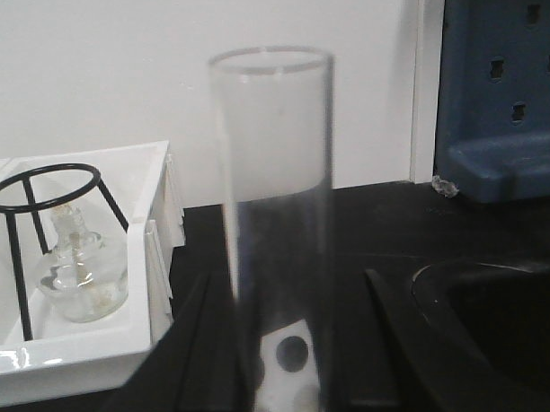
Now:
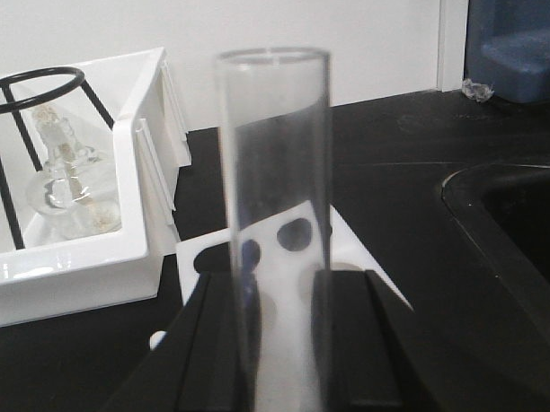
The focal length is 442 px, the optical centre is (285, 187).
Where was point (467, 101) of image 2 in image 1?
[436, 195]
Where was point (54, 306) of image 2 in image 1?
[55, 389]
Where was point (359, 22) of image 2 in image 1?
[342, 122]
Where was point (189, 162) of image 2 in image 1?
[182, 243]
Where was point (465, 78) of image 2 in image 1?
[435, 174]
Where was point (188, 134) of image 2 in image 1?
[183, 215]
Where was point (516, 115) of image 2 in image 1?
[478, 212]
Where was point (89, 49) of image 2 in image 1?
[97, 133]
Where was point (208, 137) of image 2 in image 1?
[202, 215]
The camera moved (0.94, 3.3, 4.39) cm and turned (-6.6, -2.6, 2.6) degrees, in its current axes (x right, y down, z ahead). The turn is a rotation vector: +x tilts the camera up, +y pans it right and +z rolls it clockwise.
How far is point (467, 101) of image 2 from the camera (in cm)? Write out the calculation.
Same point in image 1: (436, 195)
Lens distortion: small
Corrected for the turn = (436, 195) rotated by (6.6, 2.6, -2.6) degrees = (459, 136)
Shift in y = 136 − 101 = 35 px
Pixels from centre = 136 − 187 = -51 px
Depth = (focal length × move down − pixels from centre × move ahead) / shift = (442 × 3.3 − (-51) × 4.39) / 35 = (1458.6 − (-223.89)) / 35 = 1682.49 / 35 = 48.1 cm
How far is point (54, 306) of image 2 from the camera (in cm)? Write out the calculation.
Same point in image 1: (55, 389)
Lens distortion: small
Corrected for the turn = (55, 389) rotated by (6.6, 2.6, -2.6) degrees = (97, 336)
Shift in x = 97 − 54 = 43 px
Pixels from centre = 97 − 285 = -188 px
Depth = (focal length × move right − pixels from centre × move ahead) / shift = (442 × 0.94 − (-188) × 4.39) / 43 = (415.48 − (-825.32)) / 43 = 1240.8 / 43 = 28.9 cm
